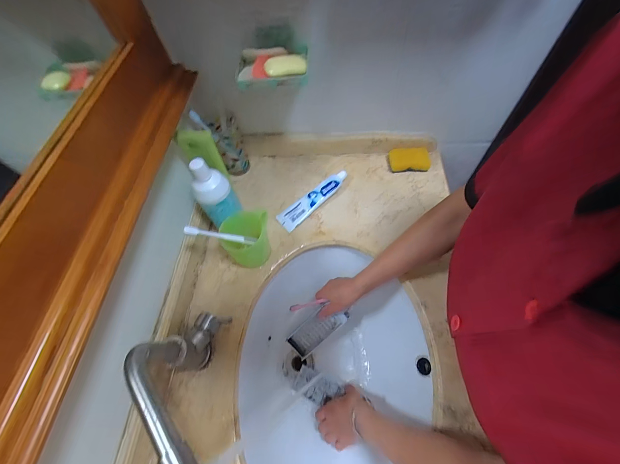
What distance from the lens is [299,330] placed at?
0.642 meters

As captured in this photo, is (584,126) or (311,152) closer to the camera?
(584,126)

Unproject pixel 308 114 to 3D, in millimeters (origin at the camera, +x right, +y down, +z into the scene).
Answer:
(-3, -265, 615)

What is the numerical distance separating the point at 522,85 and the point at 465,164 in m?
0.202

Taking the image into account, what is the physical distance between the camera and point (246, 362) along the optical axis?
1.977 feet

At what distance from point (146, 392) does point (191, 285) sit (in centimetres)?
29.5

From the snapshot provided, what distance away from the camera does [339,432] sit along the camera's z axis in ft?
1.664

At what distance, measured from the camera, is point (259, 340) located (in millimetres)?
632

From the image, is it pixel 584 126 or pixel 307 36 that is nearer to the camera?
pixel 584 126

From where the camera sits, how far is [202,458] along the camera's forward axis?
418mm

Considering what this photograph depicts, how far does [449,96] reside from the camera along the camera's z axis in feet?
1.947

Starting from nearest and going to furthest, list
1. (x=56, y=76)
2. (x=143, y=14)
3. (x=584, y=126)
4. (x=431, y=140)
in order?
1. (x=584, y=126)
2. (x=143, y=14)
3. (x=56, y=76)
4. (x=431, y=140)

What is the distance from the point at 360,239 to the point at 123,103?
468mm

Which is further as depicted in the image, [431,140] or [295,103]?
[431,140]

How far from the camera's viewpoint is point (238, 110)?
2.025ft

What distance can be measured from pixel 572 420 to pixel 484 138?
0.662m

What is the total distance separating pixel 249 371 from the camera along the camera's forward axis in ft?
1.951

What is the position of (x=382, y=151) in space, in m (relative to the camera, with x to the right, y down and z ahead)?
(0.184, -0.205, 0.704)

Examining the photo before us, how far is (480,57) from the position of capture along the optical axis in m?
0.515

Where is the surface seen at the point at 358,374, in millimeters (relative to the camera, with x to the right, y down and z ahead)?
(104, 309, 601)

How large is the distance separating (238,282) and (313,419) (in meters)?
0.324

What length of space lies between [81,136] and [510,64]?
73.0 centimetres

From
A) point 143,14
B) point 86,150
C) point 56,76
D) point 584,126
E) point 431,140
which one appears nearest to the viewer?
point 584,126
